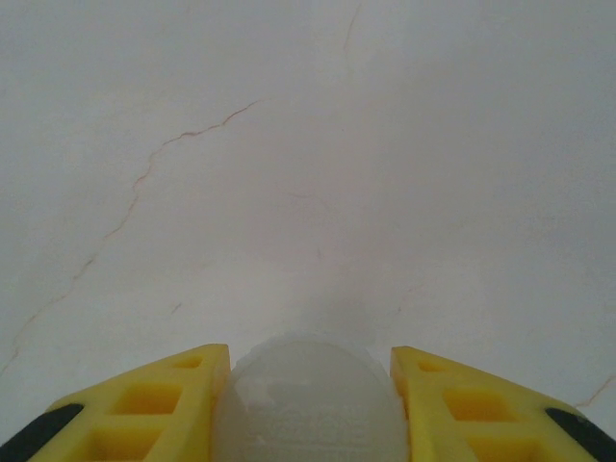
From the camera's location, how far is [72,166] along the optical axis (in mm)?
235

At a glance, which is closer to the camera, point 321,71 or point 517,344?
point 517,344

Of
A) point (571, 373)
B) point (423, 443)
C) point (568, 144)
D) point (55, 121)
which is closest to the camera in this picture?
point (423, 443)

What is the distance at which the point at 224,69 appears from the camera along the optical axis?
0.803 feet

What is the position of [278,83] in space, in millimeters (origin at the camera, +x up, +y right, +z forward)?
(94, -17, 240)

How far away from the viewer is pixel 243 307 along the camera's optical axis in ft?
0.684

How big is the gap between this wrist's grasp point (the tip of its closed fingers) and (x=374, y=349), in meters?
0.115

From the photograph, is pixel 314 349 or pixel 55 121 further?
pixel 55 121

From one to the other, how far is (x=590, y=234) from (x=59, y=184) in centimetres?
31.3

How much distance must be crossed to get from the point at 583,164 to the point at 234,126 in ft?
0.680

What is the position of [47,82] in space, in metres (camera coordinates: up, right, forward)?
(0.100, -0.173, 0.251)

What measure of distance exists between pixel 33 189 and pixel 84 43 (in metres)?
0.106

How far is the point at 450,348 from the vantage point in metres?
0.197

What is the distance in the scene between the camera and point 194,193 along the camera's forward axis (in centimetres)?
22.6

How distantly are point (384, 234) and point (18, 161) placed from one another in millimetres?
233

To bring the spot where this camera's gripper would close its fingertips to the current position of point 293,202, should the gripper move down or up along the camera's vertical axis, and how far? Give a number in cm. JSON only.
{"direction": "up", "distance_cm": 5.0}

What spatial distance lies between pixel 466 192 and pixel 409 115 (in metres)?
0.058

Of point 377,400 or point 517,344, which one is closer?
point 377,400

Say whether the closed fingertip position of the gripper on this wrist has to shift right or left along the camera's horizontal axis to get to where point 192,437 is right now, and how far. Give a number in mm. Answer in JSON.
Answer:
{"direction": "left", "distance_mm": 22}

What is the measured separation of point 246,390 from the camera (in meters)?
0.078

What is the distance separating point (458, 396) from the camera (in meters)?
0.071

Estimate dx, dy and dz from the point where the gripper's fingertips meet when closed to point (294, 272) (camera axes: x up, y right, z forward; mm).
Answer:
(10, -8, 117)

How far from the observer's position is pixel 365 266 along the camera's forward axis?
0.210 meters

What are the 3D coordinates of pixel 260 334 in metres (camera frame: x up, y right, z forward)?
(-0.056, -0.025, 0.204)

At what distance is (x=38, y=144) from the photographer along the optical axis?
240mm

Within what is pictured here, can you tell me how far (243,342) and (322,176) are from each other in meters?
0.104

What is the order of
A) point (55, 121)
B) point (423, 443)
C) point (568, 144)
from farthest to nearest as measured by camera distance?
point (55, 121), point (568, 144), point (423, 443)
